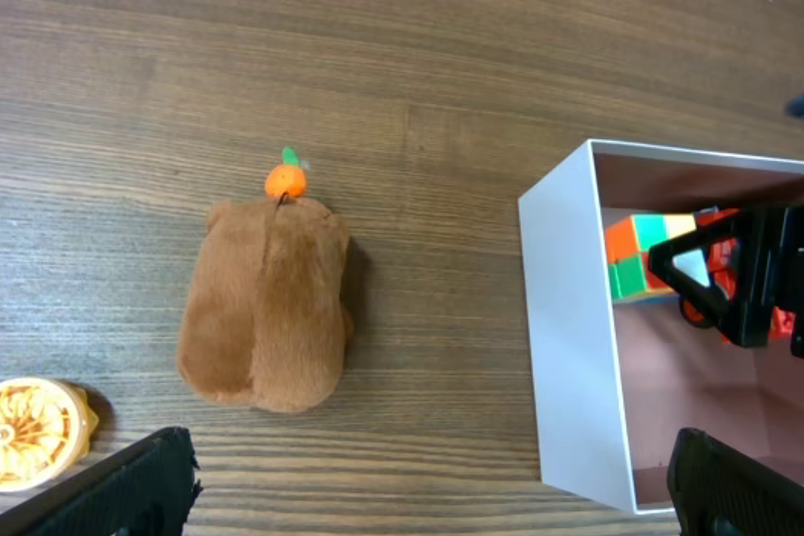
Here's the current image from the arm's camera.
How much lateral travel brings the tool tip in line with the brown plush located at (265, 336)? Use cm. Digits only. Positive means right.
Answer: -7.0
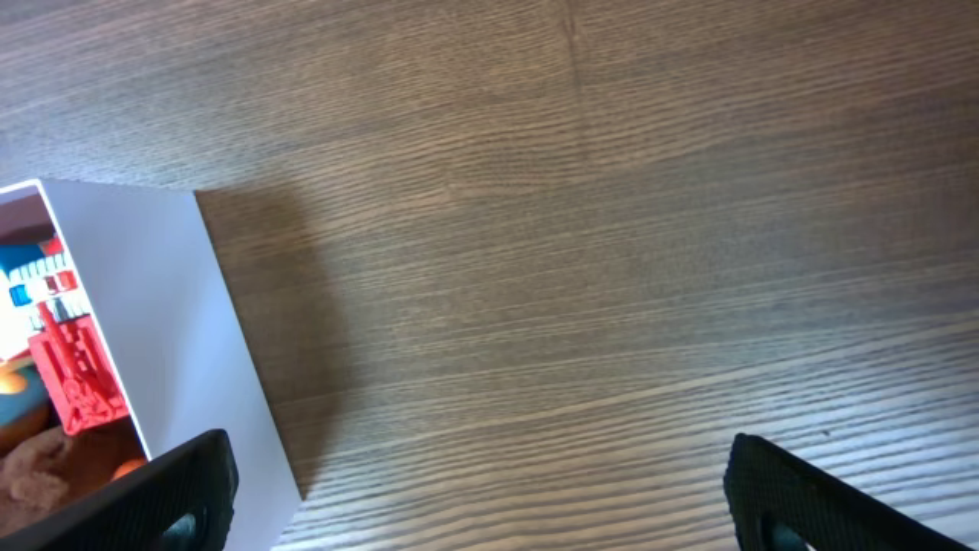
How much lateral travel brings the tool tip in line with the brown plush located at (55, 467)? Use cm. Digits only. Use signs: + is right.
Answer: -20.4
